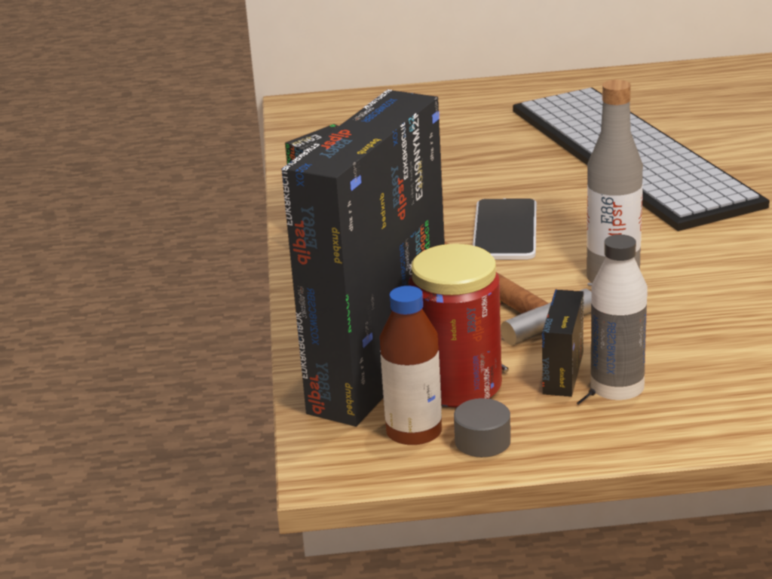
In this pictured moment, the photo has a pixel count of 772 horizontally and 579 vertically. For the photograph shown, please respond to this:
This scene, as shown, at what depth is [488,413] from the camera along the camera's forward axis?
1.403 metres

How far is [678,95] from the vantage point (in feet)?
7.067

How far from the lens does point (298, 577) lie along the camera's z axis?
2.623 m

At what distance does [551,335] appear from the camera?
4.758 feet

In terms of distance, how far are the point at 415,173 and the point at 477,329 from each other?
0.549 ft

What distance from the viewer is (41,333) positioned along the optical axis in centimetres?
343.4

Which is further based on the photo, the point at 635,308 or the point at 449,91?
the point at 449,91

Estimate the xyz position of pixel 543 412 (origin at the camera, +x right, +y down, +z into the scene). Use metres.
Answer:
(0.154, 0.120, 1.459)

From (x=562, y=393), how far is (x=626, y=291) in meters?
0.132

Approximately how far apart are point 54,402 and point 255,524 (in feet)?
2.130

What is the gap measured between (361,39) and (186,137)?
7.423ft

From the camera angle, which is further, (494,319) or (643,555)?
(643,555)

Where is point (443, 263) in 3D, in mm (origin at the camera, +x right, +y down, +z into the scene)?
(56, -25, 1439)

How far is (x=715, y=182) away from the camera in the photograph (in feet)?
6.080

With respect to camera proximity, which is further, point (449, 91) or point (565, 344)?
point (449, 91)

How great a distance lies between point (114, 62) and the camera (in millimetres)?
5025

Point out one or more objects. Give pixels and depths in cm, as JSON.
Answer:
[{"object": "box", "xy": [562, 343], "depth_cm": 145.1}, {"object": "jar", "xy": [462, 318], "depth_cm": 142.0}]

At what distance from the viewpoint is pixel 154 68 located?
4.950m
